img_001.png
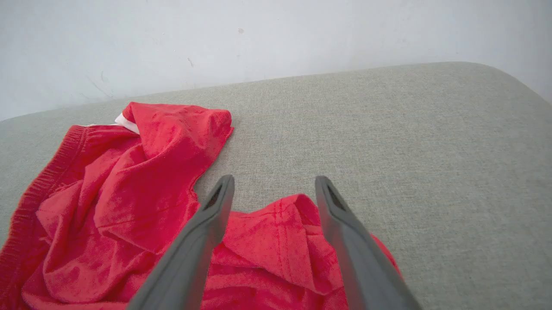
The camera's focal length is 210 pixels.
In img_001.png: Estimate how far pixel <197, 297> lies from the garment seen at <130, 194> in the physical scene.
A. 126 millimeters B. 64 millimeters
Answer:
A
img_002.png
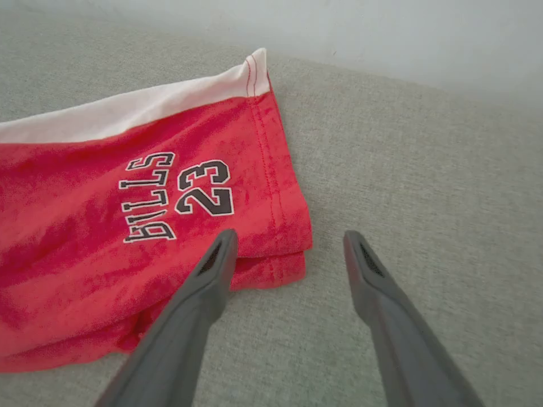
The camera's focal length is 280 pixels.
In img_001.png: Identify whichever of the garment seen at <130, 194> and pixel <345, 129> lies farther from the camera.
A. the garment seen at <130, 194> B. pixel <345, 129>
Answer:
B
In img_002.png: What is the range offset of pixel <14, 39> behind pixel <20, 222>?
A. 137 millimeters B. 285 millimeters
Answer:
A
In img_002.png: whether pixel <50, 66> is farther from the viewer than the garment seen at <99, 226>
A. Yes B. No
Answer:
A
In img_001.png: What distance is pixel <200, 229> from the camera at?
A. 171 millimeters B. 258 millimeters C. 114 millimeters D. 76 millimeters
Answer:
D
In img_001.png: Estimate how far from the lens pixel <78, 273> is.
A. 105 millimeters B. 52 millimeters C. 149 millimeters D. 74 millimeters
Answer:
C
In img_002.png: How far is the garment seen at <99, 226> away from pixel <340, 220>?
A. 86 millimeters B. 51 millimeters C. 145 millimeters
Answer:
C
